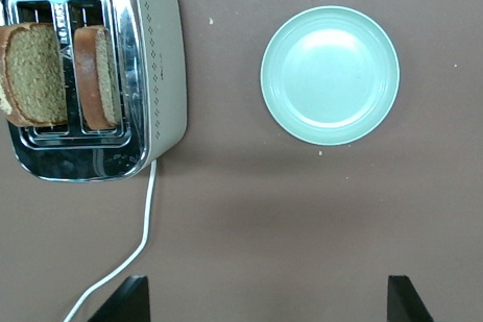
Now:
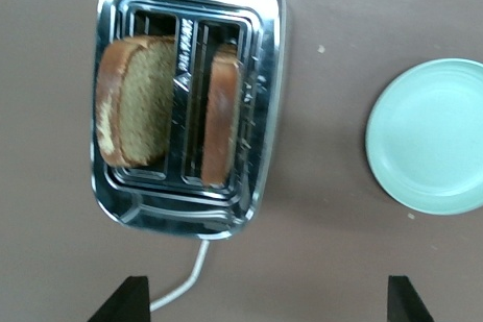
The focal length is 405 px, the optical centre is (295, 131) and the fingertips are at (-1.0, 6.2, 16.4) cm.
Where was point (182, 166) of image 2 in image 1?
[80, 121]
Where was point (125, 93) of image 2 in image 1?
[13, 63]
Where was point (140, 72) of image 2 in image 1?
[26, 48]
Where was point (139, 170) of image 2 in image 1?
[48, 132]
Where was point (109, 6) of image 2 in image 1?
out of view
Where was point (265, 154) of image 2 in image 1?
[146, 101]
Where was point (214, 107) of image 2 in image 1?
[80, 61]
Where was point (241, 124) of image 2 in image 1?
[119, 80]
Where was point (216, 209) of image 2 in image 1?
[113, 152]
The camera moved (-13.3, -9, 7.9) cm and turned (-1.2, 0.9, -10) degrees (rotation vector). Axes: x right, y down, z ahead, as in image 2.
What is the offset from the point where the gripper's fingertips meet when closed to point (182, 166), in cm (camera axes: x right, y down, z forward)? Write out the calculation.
In image 1: (80, 121)
Lens distortion: small
Corrected for the turn = (80, 121) rotated by (1.2, -0.9, 10) degrees = (77, 74)
Disparity in x = 77 - 182 = -105 px
Pixels from centre = 77 - 295 = -218 px
Depth = (focal length * move right - pixels from centre * move ahead) / disparity = (405 * (-13.3) - (-218) * 7.9) / (-105) = (-5386.5 - (-1722.2)) / (-105) = -3664.3 / (-105) = 34.9 cm
Right of the camera = (x - centre x) * depth / focal length = (182 - 295) * 34.9 / 405 = -9.7 cm
Down from the camera = (y - centre y) * depth / focal length = (166 - 131) * 34.9 / 405 = 3.0 cm
Offset = (right, down, depth) - fingertips = (-9.7, 3.0, 34.9) - (-1.0, 6.2, 16.4) = (-8.7, -3.2, 18.5) cm
Would closing now pinch that exact spot? no
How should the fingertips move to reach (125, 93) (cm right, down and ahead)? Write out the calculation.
In image 1: (13, 63)
Lens distortion: small
Corrected for the turn = (13, 63) rotated by (1.2, -0.9, 10) degrees = (19, 4)
Disparity in x = 19 - 125 = -106 px
Pixels from centre = 19 - 295 = -276 px
Depth = (focal length * move right - pixels from centre * move ahead) / disparity = (405 * (-13.3) - (-276) * 7.9) / (-106) = (-5386.5 - (-2180.4)) / (-106) = -3206.1 / (-106) = 30.2 cm
Right of the camera = (x - centre x) * depth / focal length = (125 - 295) * 30.2 / 405 = -12.7 cm
Down from the camera = (y - centre y) * depth / focal length = (93 - 131) * 30.2 / 405 = -2.8 cm
Offset = (right, down, depth) - fingertips = (-12.7, -2.8, 30.2) - (-1.0, 6.2, 16.4) = (-11.7, -9.0, 13.8) cm
Would closing now pinch that exact spot? no
